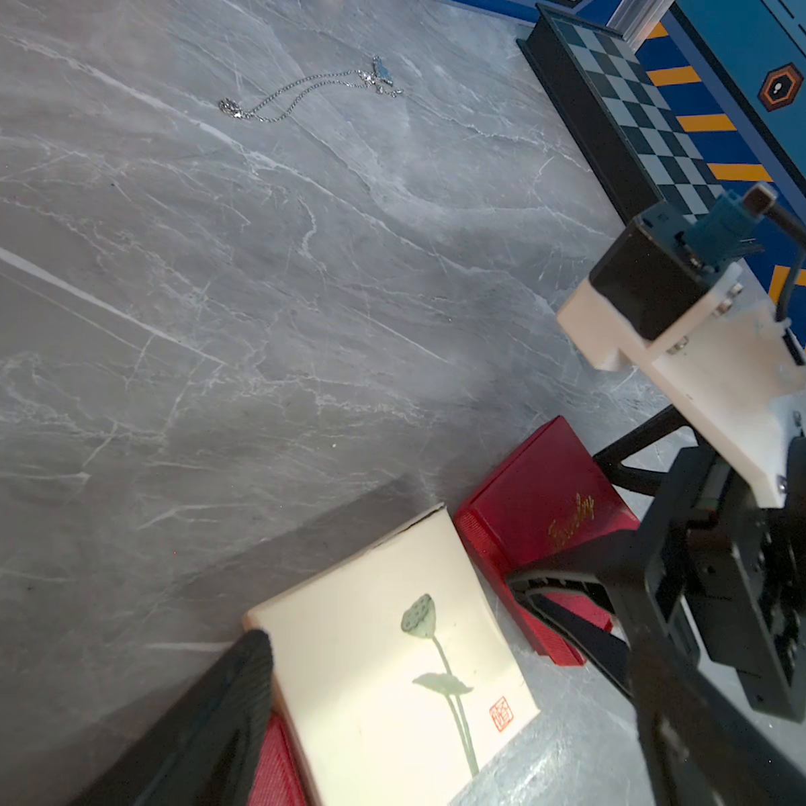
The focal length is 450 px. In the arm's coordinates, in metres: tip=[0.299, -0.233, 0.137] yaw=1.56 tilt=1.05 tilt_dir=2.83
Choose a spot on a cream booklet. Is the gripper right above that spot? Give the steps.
Cream booklet: at (403, 695)
Spot straight below the gripper: (344, 656)
Offset right in the image ≈ 0.023 m
Offset up in the image ≈ -0.012 m
Image right, in the arm's axes = (cos(yaw), sin(yaw)) = (cos(1.56), sin(1.56)) = (0.011, 1.000)
Image up, in the arm's axes = (-sin(yaw), cos(yaw)) = (-1.000, 0.011)
Move = offset right × image right + offset up × image up = 0.023 × (0.011, 1.000) + (-0.012) × (-1.000, 0.011) = (0.012, 0.023) m
Target = tip + move = (0.299, -0.233) + (0.012, 0.023) = (0.311, -0.210) m
Distance to move = √(0.012² + 0.023²) = 0.026 m
Lined up (within 0.02 m)? 0.026 ≥ 0.02, so no
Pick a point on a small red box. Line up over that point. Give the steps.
Small red box: at (546, 502)
Spot straight below the gripper: (344, 656)
Offset right in the image ≈ 0.097 m
Offset up in the image ≈ 0.066 m
Image right, in the arm's axes = (cos(yaw), sin(yaw)) = (cos(1.56), sin(1.56)) = (0.011, 1.000)
Image up, in the arm's axes = (-sin(yaw), cos(yaw)) = (-1.000, 0.011)
Move = offset right × image right + offset up × image up = 0.097 × (0.011, 1.000) + 0.066 × (-1.000, 0.011) = (-0.065, 0.098) m
Target = tip + move = (0.299, -0.233) + (-0.065, 0.098) = (0.234, -0.135) m
Distance to move = √((-0.065)² + 0.098²) = 0.118 m
Lined up to begin with (within 0.02 m)? 0.118 ≥ 0.02, so no
